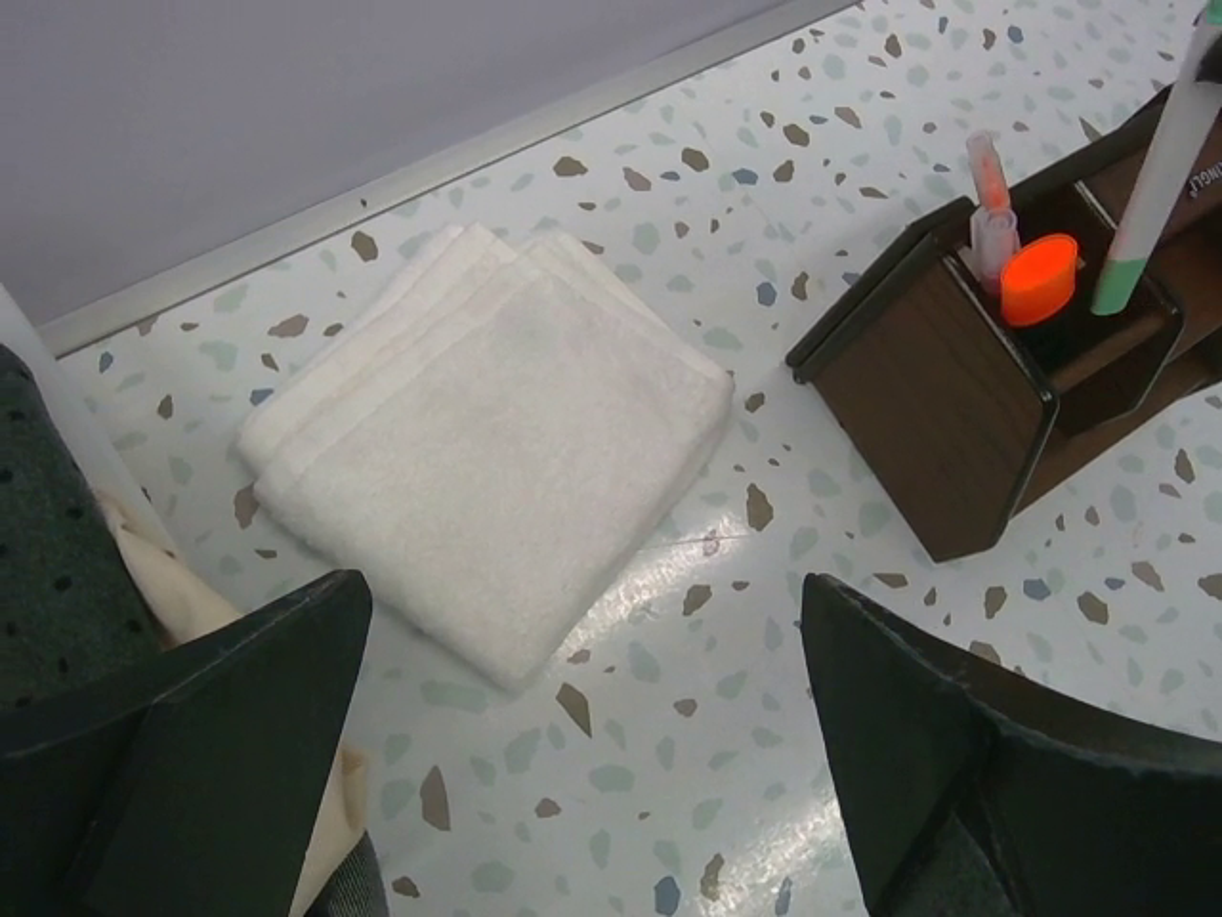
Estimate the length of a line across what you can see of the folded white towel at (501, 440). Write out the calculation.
True size ≈ 17.9 cm
Edges: (355, 322), (636, 549)
Apparent size = √((636 − 355)² + (549 − 322)²) = 361 px
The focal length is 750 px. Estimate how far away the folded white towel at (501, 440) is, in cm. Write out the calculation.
Depth = focal length × true size / apparent size = 750 × 17.9 / 361 = 37.2 cm
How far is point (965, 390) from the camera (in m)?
0.310
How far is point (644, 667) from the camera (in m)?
0.360
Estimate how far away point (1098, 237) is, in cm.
30.8
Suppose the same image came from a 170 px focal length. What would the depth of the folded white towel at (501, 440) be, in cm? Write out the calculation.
Depth = focal length × true size / apparent size = 170 × 17.9 / 361 = 8.4 cm
